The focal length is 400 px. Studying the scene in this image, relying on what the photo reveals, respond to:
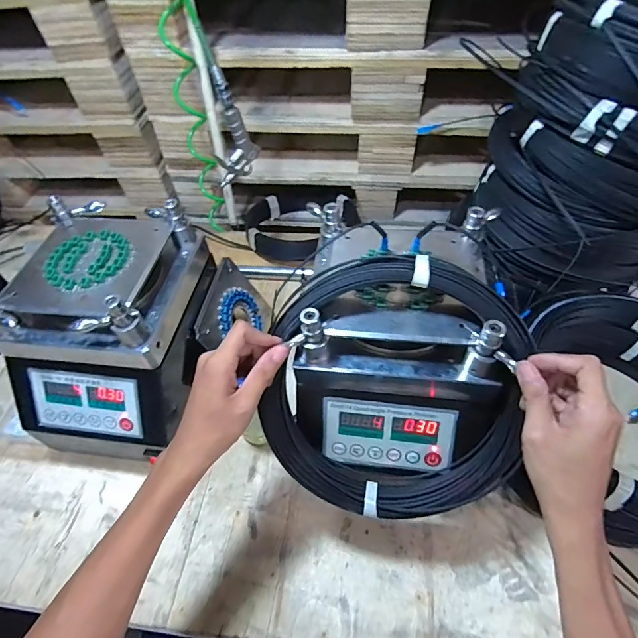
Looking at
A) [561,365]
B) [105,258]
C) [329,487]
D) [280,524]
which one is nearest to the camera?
[561,365]

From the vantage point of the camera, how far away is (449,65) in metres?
0.720

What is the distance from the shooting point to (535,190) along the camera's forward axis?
1.897ft

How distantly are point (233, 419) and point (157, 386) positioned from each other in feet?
0.630

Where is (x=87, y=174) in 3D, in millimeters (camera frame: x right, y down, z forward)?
(-623, -389, 1068)

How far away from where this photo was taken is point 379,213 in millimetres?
990

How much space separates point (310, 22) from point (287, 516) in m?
0.987

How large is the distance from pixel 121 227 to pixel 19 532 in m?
0.461

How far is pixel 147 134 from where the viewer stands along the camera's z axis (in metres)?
0.938

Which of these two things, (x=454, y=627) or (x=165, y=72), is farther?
(x=165, y=72)

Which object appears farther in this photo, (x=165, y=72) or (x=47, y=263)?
(x=165, y=72)

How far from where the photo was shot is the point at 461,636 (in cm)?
46.4

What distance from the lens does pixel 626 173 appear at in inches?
20.06

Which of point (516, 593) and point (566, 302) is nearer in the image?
point (516, 593)

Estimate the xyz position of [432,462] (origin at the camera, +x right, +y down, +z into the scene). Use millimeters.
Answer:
(133, 169, 467)

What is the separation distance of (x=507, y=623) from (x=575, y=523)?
0.262 metres

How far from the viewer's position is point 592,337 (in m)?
0.600

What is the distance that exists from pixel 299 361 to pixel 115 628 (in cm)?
27.7

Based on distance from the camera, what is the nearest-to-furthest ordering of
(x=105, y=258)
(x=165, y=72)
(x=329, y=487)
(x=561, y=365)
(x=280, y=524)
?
(x=561, y=365) → (x=329, y=487) → (x=105, y=258) → (x=280, y=524) → (x=165, y=72)

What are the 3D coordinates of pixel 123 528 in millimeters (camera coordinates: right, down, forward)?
(-170, 182, 344)

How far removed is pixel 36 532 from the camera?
1.869 ft

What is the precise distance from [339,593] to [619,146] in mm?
660

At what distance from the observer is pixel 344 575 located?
0.512m
